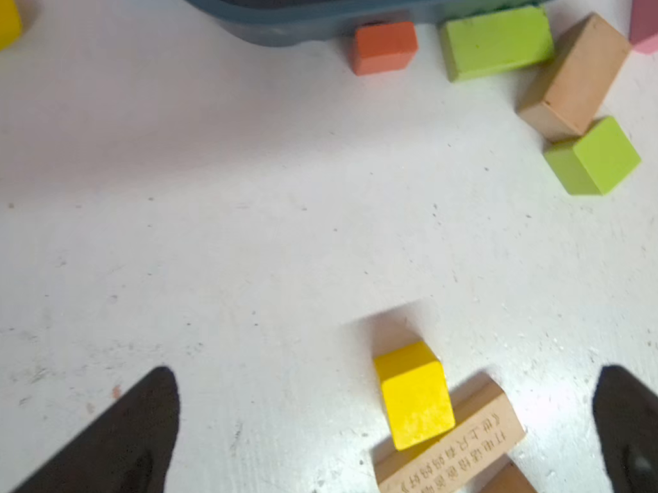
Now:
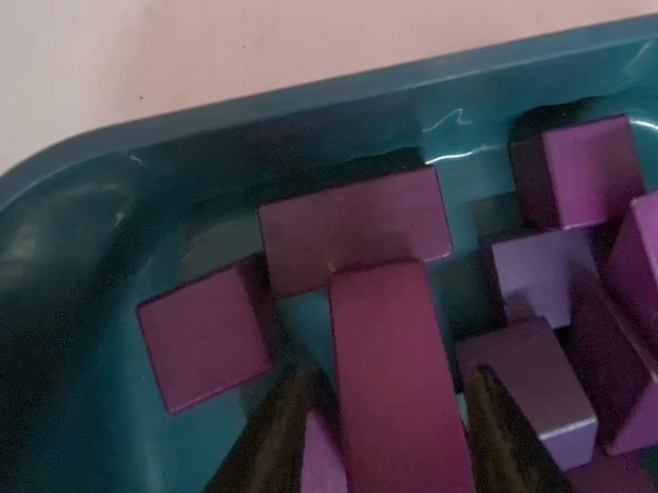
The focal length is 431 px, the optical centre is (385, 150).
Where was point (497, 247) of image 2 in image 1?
out of view
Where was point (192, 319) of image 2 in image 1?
out of view
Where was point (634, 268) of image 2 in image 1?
out of view
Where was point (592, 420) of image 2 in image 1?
out of view
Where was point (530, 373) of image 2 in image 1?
out of view
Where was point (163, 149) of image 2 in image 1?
out of view
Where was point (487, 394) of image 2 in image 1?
on the gripper
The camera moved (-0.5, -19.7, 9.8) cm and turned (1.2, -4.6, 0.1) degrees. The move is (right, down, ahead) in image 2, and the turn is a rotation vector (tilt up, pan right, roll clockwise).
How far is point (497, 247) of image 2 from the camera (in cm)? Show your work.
Same point in image 1: out of view, so can't triangulate
Depth by eye ~ 14.0 cm
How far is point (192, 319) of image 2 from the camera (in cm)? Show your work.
Same point in image 1: out of view, so can't triangulate
Depth by eye ~ 11.6 cm
